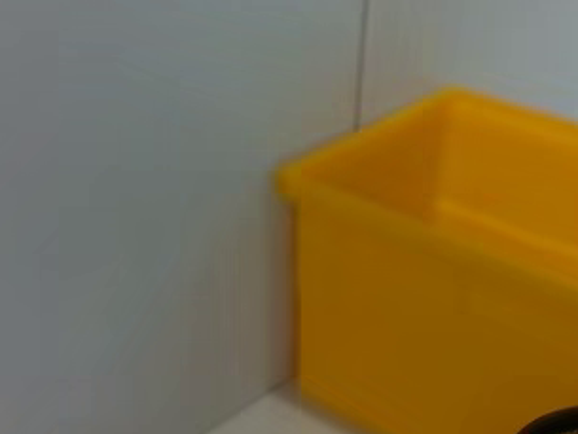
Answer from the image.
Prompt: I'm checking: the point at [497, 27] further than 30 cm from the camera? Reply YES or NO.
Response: YES

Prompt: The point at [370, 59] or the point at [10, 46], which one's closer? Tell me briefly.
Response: The closer one is the point at [10, 46].

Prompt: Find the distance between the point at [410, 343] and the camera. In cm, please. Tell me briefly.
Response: The depth is 48.4 cm.

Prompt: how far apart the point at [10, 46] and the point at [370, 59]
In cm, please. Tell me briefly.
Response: I get 20.9 cm.

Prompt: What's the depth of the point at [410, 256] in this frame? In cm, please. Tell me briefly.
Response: I'd say 46.3 cm.

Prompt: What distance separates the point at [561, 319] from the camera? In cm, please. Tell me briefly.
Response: 42.7 cm.

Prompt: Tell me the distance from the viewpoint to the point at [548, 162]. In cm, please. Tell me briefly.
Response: The camera is 55.6 cm from the point at [548, 162].

